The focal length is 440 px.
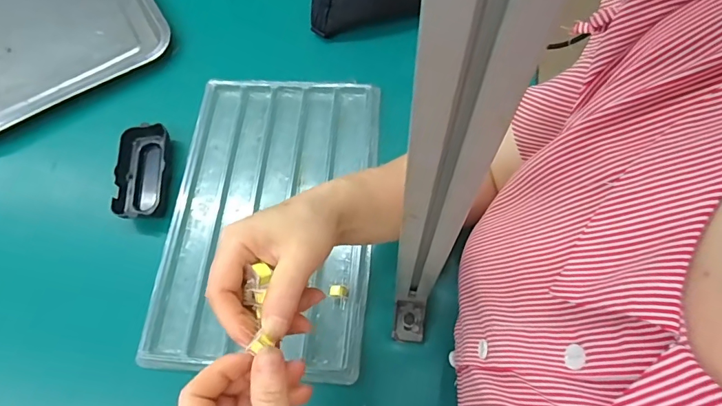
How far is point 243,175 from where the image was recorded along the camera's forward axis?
486 mm

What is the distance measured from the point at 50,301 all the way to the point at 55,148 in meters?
0.187

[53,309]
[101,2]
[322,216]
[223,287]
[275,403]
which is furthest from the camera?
[101,2]

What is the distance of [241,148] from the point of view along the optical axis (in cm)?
49.9

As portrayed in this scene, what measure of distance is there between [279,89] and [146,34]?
0.204 metres

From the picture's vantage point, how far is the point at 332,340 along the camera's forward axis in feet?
1.339

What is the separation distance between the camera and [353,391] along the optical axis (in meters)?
0.391

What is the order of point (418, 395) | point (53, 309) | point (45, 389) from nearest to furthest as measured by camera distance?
point (418, 395) → point (45, 389) → point (53, 309)

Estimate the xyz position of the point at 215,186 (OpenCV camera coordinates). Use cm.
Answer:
(-16.2, -1.9, 48.6)

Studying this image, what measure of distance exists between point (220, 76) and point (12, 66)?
25.8 centimetres

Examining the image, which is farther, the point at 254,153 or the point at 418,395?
the point at 254,153

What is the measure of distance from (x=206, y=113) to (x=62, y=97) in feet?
0.641

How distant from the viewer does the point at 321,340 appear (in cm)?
41.3

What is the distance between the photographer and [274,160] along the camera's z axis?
0.495m

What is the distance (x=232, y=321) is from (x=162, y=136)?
32.4 centimetres

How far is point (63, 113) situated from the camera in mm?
548

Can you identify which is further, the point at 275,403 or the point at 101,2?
the point at 101,2

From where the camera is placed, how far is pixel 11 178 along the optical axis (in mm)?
522

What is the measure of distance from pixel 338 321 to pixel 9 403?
0.337 meters

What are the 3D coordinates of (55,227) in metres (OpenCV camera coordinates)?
(-0.372, 0.030, 0.531)

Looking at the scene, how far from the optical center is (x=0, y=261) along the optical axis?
0.495 m

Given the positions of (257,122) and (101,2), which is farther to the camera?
(101,2)

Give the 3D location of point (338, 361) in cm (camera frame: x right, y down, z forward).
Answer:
(-2.1, 14.3, 39.4)
